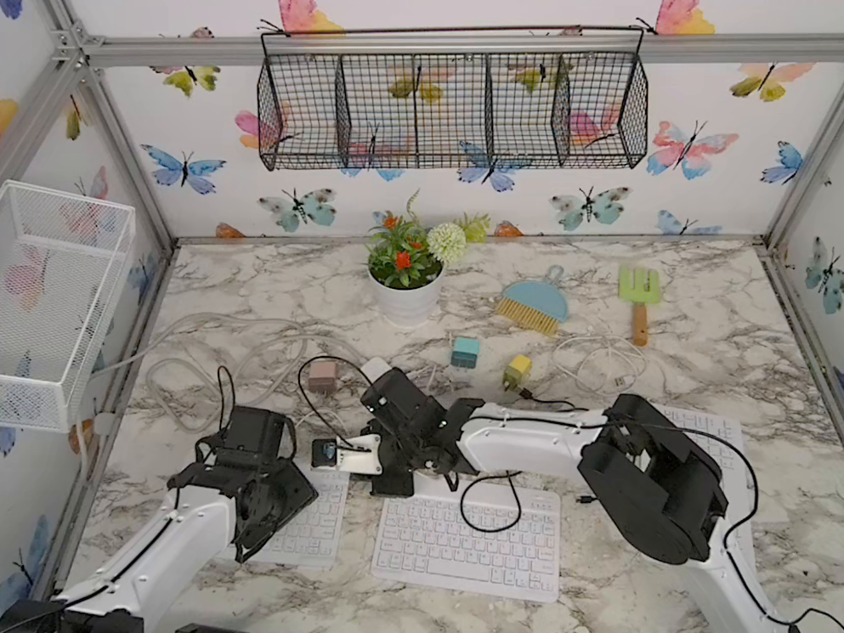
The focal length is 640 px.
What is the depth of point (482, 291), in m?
1.162
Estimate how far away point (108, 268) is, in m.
0.720
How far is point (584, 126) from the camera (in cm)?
103.3
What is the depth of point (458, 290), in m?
1.163
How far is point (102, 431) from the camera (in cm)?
101.4
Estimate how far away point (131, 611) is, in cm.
44.9
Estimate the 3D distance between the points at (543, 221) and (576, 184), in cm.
10.0
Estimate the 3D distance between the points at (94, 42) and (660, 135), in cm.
90.9
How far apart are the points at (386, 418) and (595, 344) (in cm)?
45.7
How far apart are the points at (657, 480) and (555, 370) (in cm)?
47.1
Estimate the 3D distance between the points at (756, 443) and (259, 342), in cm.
80.7
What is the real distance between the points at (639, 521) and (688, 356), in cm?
58.7
